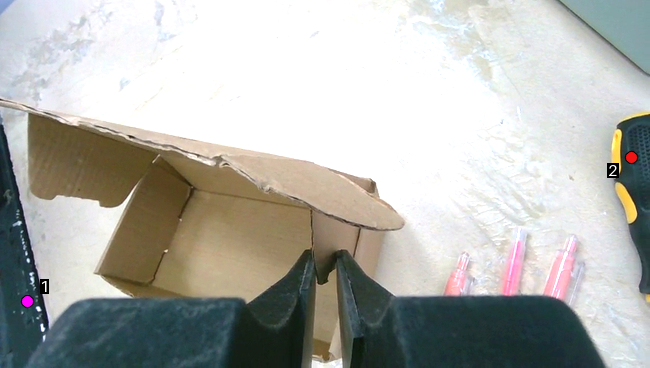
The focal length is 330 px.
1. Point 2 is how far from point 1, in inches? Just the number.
19.9
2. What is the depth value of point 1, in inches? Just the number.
12.9
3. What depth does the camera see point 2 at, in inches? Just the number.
7.0
